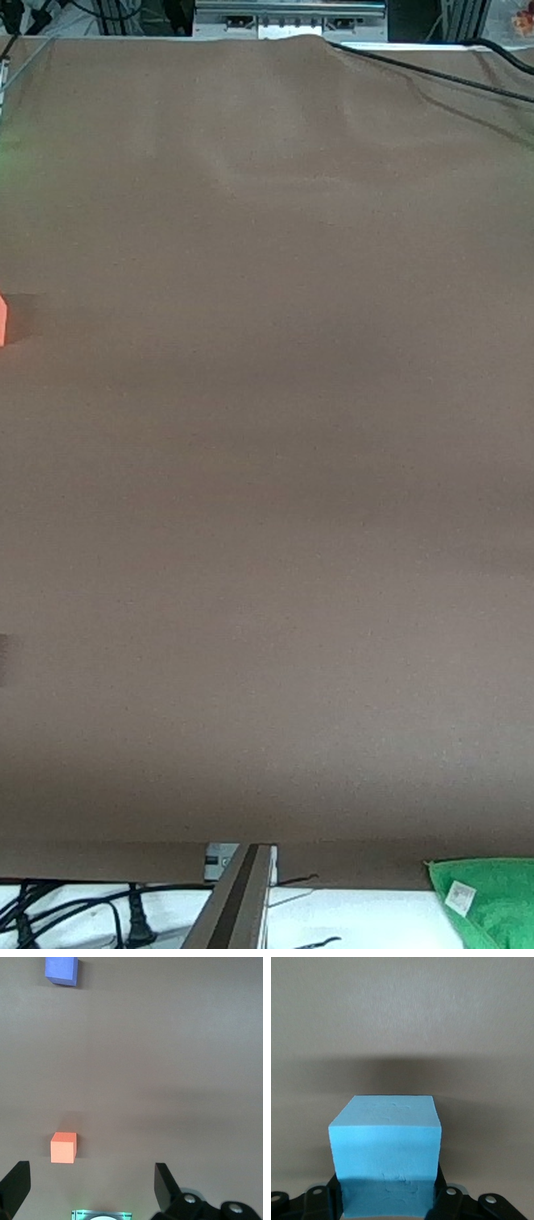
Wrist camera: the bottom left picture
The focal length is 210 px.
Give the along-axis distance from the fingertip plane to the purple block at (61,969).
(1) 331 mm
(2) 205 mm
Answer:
(1)
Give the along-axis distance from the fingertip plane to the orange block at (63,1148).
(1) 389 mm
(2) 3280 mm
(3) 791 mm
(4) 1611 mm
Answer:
(1)
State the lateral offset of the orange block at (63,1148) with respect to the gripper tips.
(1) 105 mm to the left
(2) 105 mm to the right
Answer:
(1)
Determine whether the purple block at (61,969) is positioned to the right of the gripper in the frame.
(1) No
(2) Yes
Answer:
(1)
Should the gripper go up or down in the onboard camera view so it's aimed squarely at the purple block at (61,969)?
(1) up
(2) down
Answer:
(1)
